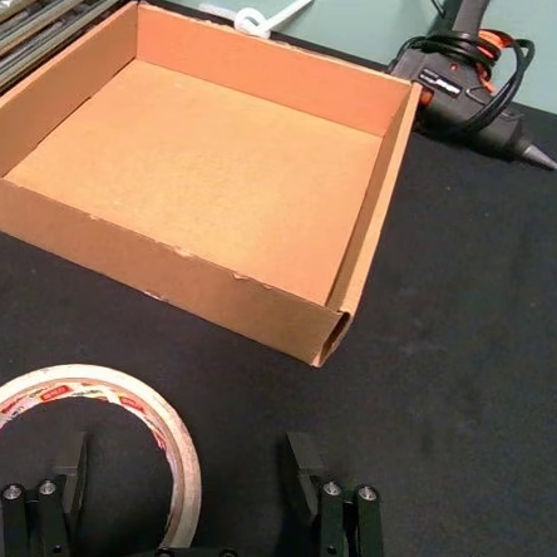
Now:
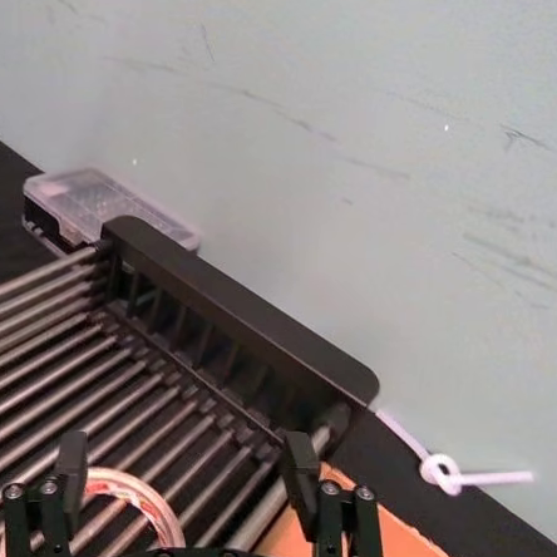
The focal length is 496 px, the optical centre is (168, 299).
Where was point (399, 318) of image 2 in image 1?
out of view
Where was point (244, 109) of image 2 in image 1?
out of view
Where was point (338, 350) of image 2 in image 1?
out of view
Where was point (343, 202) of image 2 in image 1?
out of view
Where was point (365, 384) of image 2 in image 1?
out of view
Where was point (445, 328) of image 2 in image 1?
out of view
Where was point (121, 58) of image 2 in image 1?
out of view
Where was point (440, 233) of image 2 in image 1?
out of view
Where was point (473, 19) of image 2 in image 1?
out of view
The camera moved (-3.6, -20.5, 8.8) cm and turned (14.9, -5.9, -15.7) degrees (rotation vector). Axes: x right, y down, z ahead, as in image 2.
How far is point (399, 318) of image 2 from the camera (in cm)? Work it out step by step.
Match in image 1: out of view, so can't triangulate
Depth by eye ~ 34.4 cm
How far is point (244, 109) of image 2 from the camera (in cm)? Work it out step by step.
Match in image 1: out of view, so can't triangulate
Depth by eye ~ 37.5 cm
